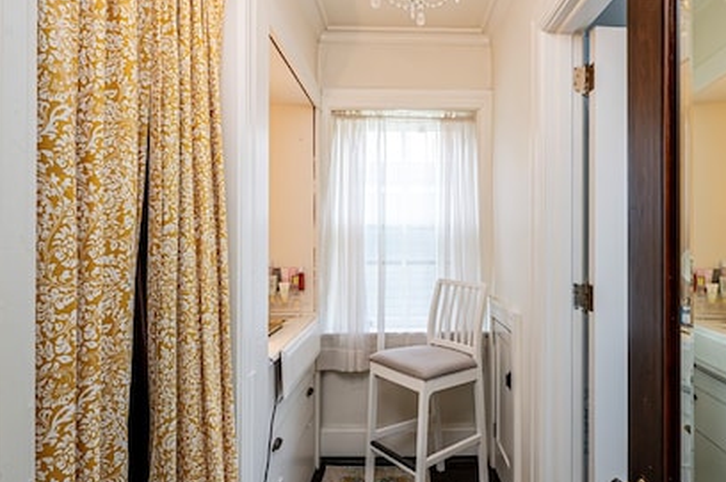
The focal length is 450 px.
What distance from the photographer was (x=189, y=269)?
1.13 meters

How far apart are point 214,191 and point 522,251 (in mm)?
1341

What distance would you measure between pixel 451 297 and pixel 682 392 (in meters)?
1.95

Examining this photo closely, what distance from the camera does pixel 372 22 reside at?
8.63 feet

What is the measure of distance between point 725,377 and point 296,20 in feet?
7.16

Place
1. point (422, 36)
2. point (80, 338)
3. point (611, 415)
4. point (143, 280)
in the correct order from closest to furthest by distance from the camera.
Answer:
1. point (80, 338)
2. point (143, 280)
3. point (611, 415)
4. point (422, 36)

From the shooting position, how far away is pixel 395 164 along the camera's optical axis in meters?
2.82

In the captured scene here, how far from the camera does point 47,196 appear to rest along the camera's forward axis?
72 centimetres

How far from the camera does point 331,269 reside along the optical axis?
2827 mm

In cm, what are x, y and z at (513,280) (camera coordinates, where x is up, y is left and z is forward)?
(-20, -76, 215)

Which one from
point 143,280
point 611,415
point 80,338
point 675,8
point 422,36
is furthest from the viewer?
point 422,36

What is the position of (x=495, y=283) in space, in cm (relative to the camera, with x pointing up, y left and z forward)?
(-26, -81, 261)

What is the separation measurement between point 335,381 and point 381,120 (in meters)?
1.66

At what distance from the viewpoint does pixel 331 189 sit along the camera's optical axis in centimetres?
280

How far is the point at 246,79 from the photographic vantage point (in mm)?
1422

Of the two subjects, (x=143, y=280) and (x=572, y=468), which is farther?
(x=572, y=468)

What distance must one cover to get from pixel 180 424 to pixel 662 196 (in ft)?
3.69

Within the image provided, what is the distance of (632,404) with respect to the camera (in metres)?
0.77

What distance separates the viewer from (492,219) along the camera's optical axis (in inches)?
108

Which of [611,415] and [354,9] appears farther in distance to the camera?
[354,9]

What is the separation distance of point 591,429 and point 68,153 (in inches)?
68.8

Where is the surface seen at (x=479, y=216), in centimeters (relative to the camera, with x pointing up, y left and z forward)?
(15, -75, 275)
